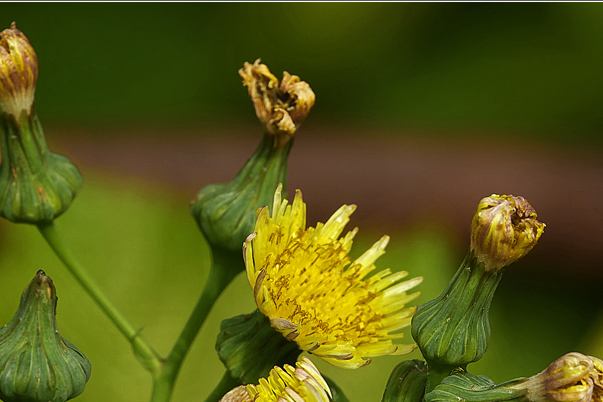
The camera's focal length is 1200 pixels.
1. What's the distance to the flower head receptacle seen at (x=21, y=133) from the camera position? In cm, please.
10.8 cm or so.
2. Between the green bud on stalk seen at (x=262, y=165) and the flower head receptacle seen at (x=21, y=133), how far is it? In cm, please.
My estimate is 2.2 cm.
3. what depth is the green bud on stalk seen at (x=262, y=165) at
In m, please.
That's 0.109 m.
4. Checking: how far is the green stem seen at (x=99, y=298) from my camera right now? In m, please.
The camera is 0.107 m from the green stem seen at (x=99, y=298).
